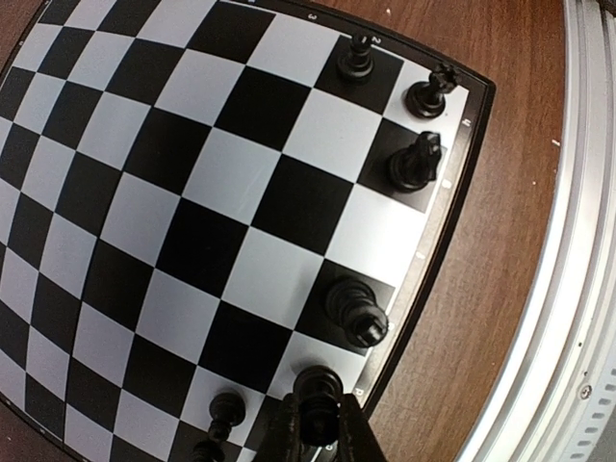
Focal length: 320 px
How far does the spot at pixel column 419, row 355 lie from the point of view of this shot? It's roughly 0.143 m from the lens.
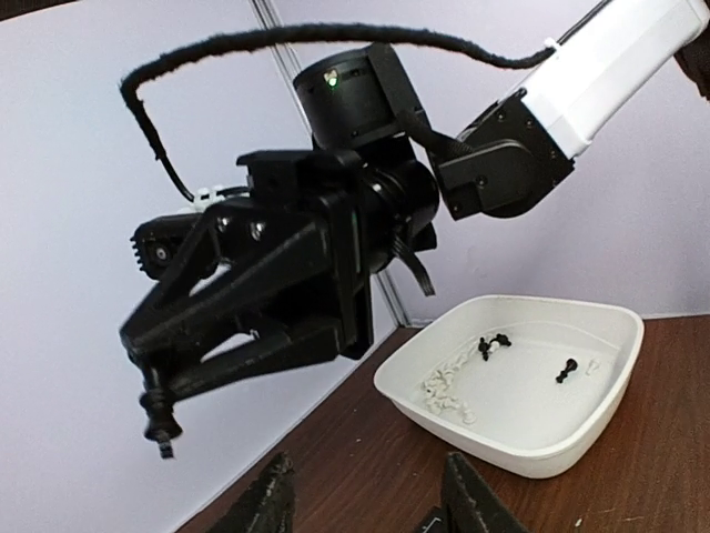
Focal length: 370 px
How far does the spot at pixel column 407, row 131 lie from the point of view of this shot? It's roughly 0.200 m from the lens.
